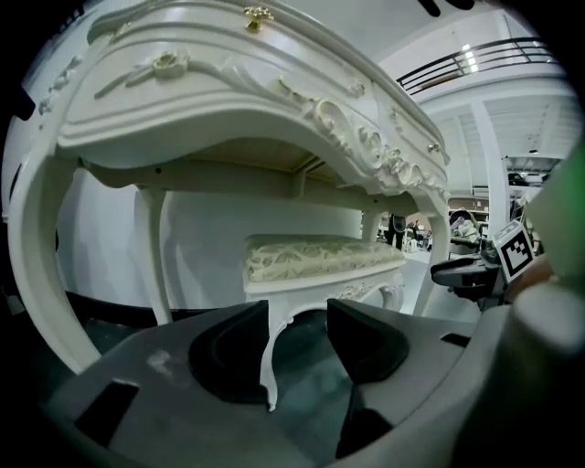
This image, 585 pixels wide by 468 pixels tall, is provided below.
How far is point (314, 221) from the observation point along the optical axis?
1.942 feet

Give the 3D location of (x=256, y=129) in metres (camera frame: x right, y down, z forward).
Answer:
(-0.033, -0.091, 0.099)

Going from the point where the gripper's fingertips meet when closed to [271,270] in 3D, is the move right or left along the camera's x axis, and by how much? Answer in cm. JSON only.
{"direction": "left", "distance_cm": 3.7}

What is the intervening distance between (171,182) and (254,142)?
26.8 centimetres

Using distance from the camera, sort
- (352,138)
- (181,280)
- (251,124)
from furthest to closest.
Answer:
1. (181,280)
2. (352,138)
3. (251,124)

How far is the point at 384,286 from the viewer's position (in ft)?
0.859

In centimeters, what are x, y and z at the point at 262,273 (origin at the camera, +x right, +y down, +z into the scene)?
(-3.8, 4.5, 15.6)

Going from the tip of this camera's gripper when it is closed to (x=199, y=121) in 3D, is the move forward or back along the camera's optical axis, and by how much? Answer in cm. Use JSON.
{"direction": "back", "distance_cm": 4.6}

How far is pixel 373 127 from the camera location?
0.455 feet

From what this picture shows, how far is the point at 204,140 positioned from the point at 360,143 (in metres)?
0.152

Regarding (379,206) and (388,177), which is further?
(379,206)

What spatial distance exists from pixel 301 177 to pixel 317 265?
0.295m

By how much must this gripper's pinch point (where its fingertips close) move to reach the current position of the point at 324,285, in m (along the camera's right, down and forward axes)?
(0.033, 0.018, 0.078)

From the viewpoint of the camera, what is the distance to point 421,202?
252 millimetres

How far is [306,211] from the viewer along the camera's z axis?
0.567 meters

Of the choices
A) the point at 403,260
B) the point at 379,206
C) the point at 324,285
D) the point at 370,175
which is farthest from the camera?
the point at 379,206

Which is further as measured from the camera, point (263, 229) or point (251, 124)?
point (263, 229)

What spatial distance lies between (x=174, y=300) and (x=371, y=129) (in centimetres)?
73.0

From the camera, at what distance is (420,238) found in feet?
14.823

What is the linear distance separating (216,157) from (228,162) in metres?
0.041

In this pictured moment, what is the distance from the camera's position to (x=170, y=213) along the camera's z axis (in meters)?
0.368

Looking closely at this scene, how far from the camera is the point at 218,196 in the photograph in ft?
1.385

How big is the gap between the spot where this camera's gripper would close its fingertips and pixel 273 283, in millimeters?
58

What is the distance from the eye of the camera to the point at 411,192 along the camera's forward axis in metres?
0.234

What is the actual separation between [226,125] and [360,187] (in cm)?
57.2

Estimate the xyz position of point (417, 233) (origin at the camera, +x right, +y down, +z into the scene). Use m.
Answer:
(5.125, -0.069, 4.712)

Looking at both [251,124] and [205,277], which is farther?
[205,277]
